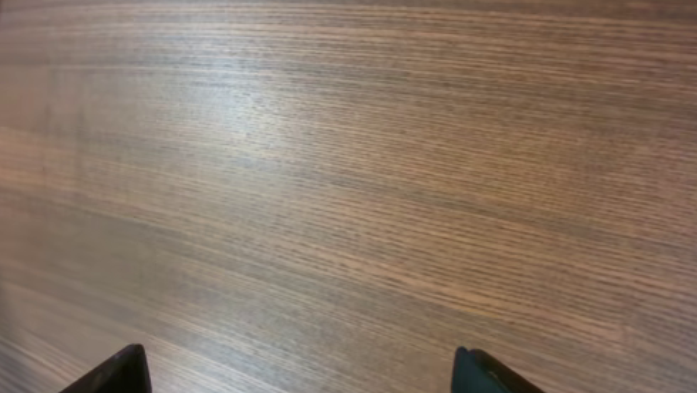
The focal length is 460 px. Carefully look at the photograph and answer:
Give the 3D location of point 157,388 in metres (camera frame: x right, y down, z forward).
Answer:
(-0.138, 0.138, 0.319)

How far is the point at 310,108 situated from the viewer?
0.271 meters

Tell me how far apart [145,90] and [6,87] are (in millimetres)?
153

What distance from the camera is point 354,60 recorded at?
0.261 m

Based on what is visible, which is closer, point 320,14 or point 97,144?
point 320,14

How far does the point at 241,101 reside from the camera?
286 millimetres

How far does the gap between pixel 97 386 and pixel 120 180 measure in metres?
0.287

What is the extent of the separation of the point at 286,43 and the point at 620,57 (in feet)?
0.565

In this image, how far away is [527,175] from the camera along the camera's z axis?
0.770 feet

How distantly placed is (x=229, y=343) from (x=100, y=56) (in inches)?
8.92

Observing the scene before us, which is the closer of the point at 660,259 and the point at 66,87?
the point at 660,259

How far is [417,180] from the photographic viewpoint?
0.827 ft

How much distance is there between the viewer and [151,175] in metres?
0.312

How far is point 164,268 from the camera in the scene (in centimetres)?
31.2

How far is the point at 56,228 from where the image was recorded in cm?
34.7

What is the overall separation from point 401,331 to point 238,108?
0.166 m

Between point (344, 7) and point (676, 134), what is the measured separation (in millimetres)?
173

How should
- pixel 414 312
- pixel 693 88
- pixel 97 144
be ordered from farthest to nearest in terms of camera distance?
pixel 97 144
pixel 414 312
pixel 693 88

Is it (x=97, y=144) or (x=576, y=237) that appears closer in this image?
(x=576, y=237)

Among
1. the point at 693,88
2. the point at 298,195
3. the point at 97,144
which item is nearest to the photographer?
the point at 693,88

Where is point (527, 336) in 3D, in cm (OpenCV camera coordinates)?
(8.9, 7.0, 23.8)

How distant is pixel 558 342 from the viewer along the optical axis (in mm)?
233

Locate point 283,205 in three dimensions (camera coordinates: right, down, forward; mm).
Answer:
(-40, 6, 279)
